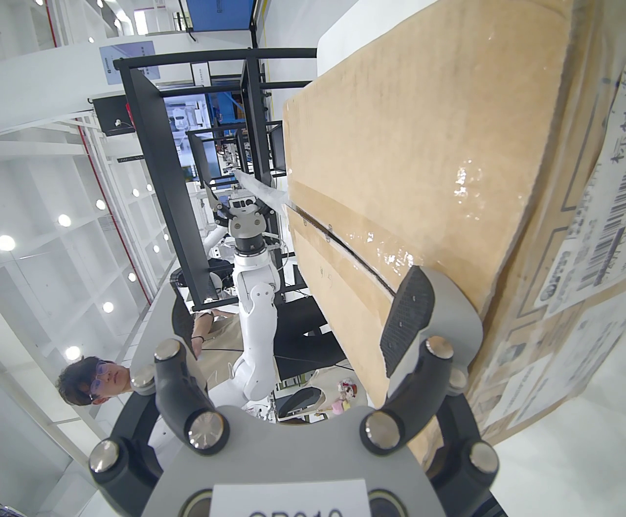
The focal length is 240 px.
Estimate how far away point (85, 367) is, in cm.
87.2
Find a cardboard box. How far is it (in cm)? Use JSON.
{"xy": [457, 156], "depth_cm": 7.6}
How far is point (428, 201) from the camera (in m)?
0.09
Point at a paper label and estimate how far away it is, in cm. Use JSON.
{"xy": [520, 385], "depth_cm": 11.0}
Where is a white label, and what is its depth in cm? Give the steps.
Position in the image: (329, 498)
Edge pixels: (212, 498), (368, 498)
Size in the image = 368 − 212 = 156 px
True size ≈ 3.3 cm
Depth = focal length × true size ÷ size in the image = 240 × 3.3 ÷ 156 = 5.1 cm
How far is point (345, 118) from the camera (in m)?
0.15
